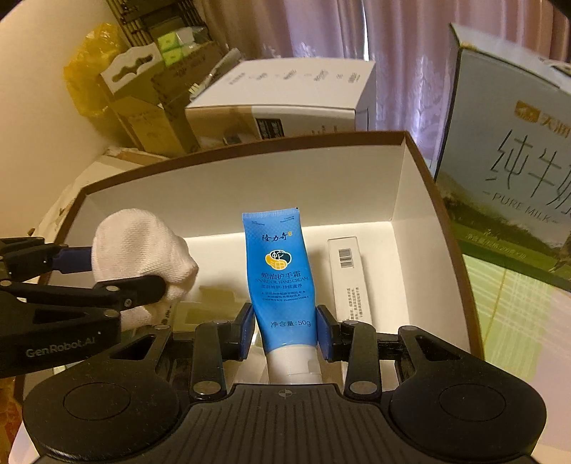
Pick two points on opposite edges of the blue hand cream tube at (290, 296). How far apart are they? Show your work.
True size ≈ 3.4 cm
Edge pixels: (251, 301), (314, 294)
Size in pixels = √((314 − 251)² + (301 − 294)²) = 63 px
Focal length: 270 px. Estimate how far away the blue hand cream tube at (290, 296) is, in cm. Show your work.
Depth = focal length × true size / size in pixels = 270 × 3.4 / 63 = 14.6 cm
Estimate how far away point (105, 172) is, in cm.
103.0
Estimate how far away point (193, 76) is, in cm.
79.3
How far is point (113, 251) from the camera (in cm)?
15.2
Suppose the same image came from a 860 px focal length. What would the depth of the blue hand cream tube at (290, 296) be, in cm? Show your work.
Depth = focal length × true size / size in pixels = 860 × 3.4 / 63 = 46.4 cm
